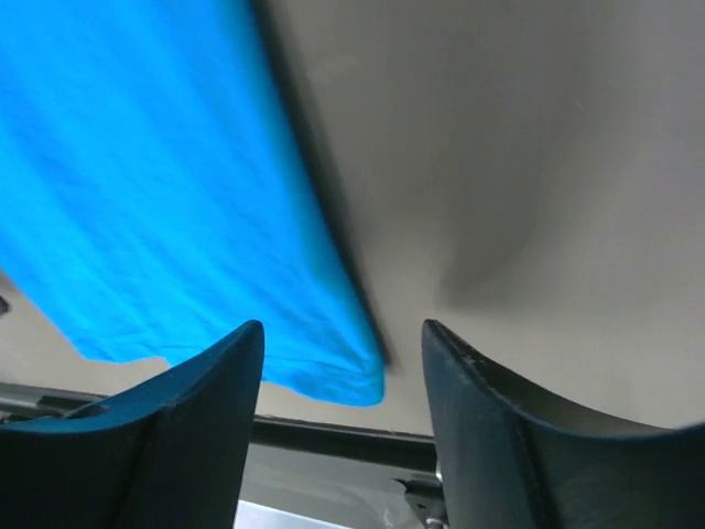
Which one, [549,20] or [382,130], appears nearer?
[549,20]

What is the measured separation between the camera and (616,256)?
0.394 feet

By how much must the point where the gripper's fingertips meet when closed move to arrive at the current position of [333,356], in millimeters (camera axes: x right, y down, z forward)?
(-5, 18, 38)

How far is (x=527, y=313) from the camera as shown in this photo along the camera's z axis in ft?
0.477

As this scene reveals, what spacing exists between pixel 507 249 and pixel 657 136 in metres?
0.048

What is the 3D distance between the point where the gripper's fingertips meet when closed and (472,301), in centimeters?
4.6

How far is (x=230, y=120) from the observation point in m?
0.127

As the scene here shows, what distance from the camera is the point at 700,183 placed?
0.329 feet

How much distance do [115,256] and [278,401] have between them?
12.6 centimetres

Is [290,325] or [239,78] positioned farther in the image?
[290,325]

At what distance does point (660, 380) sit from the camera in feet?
0.477

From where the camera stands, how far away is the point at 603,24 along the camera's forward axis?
0.087 metres

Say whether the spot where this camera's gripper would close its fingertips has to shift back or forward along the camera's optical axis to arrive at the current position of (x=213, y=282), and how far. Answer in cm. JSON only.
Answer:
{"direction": "forward", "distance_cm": 3.7}

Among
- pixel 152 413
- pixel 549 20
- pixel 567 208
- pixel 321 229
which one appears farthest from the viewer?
pixel 321 229

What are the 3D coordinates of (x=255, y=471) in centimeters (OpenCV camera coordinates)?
(-8.1, 16.9, 35.8)

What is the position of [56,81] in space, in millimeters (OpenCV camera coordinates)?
(-96, -61, 139)

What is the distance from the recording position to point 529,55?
3.74 inches

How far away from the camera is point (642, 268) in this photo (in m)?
0.120

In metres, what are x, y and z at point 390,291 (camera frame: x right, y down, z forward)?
(0.014, 0.009, 0.162)

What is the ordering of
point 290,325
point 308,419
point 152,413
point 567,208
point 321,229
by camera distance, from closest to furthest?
point 152,413
point 567,208
point 321,229
point 290,325
point 308,419

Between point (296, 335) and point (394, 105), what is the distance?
0.109 m

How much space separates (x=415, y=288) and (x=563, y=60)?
85mm

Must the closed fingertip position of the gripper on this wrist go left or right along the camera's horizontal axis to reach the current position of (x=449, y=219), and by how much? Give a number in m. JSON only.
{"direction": "right", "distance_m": 0.033}

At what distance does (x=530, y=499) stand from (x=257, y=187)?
0.375 ft

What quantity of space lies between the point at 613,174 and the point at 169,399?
112 mm

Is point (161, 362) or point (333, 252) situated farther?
point (161, 362)

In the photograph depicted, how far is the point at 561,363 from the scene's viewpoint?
0.156 meters
